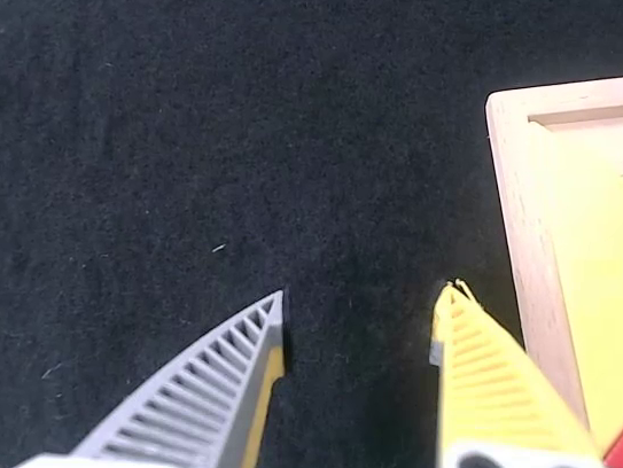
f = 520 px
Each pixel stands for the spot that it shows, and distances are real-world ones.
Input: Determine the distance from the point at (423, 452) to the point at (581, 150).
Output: Approximately 0.100 m
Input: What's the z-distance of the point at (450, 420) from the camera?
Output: Approximately 0.090 m
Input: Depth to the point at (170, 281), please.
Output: Approximately 0.162 m
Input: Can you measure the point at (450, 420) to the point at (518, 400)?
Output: Approximately 0.013 m
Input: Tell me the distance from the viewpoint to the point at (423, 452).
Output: Approximately 0.139 m
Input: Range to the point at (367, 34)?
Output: Approximately 0.182 m
